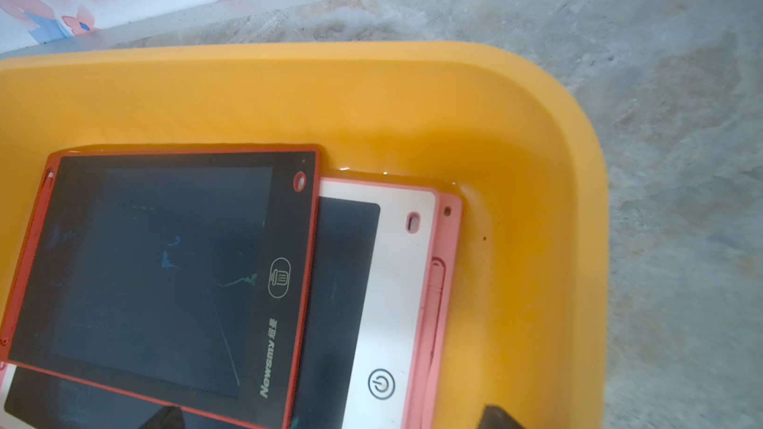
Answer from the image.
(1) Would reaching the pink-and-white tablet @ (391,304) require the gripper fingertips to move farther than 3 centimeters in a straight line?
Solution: yep
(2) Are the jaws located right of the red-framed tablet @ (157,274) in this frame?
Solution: yep
